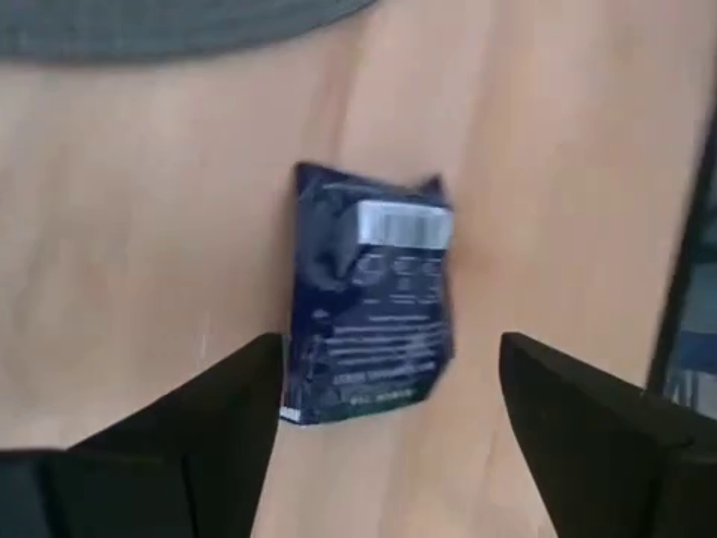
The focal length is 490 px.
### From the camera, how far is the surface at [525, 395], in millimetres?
94 mm

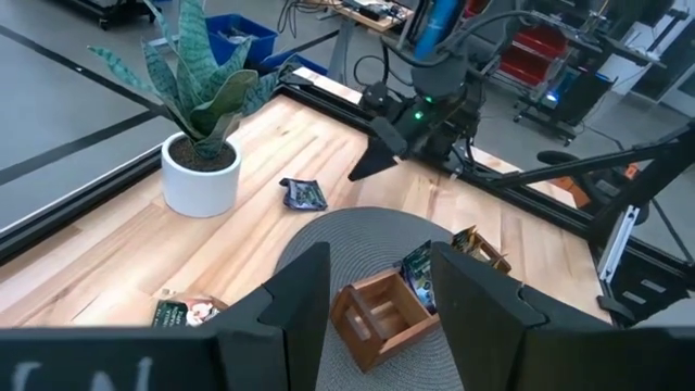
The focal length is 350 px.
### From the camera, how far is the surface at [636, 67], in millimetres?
3458 mm

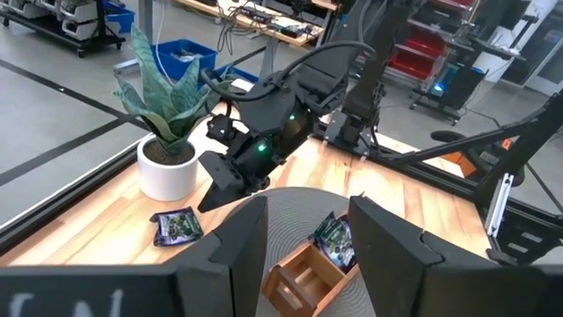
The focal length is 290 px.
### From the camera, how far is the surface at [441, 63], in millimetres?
3720 mm

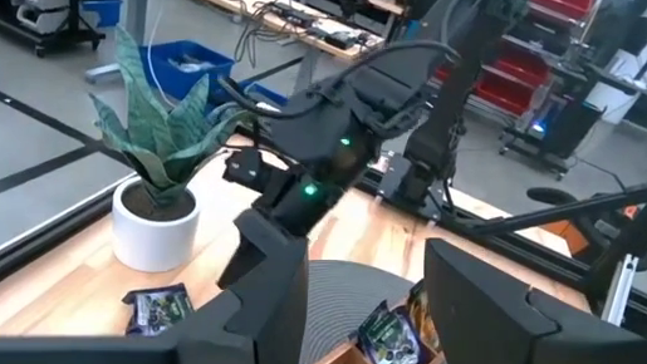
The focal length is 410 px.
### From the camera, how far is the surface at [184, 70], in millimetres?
2675 mm

